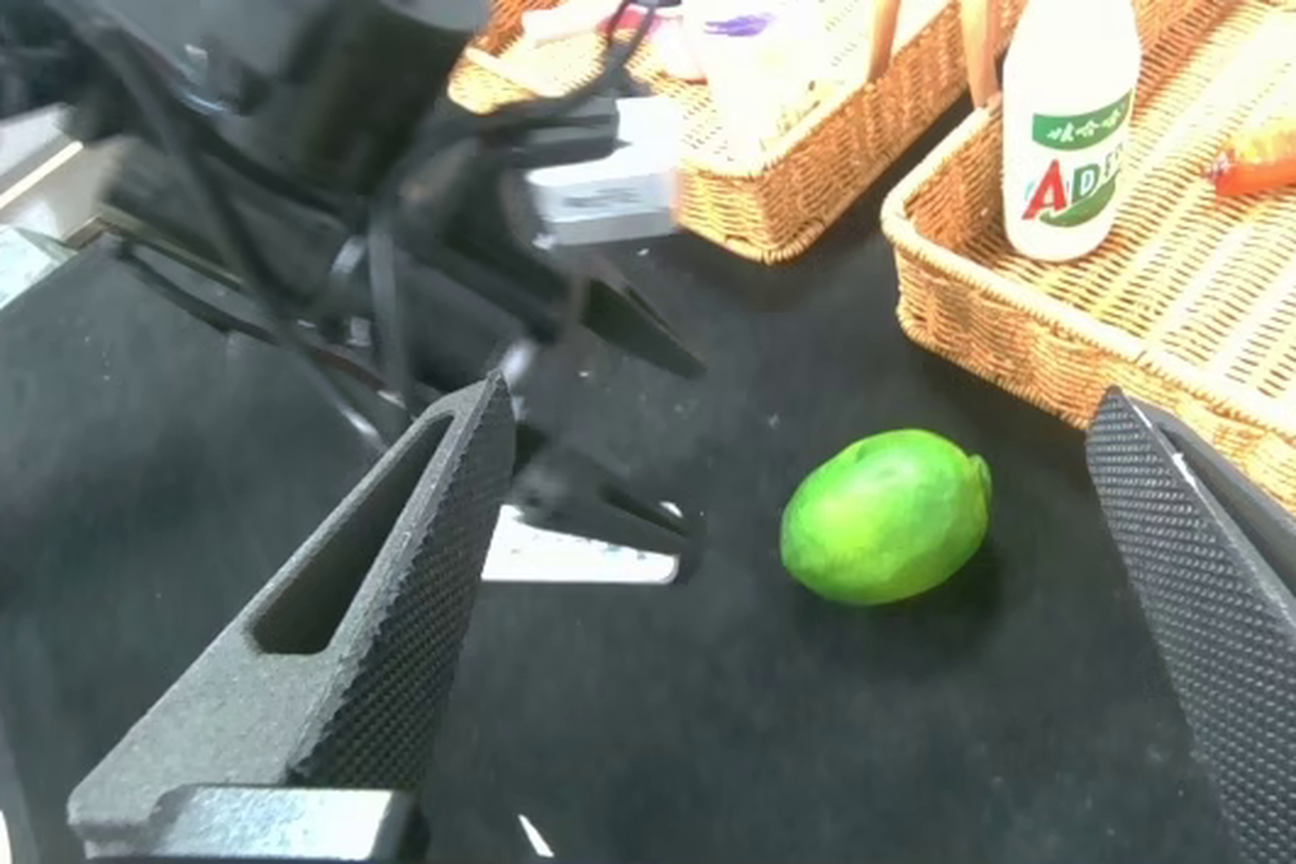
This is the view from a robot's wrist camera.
Query: I'm wondering whether the green fruit is less wide than 200 mm. (yes/no)
Result: Yes.
Query: I want to know how far the green fruit is from the camera.
Result: 286 mm.
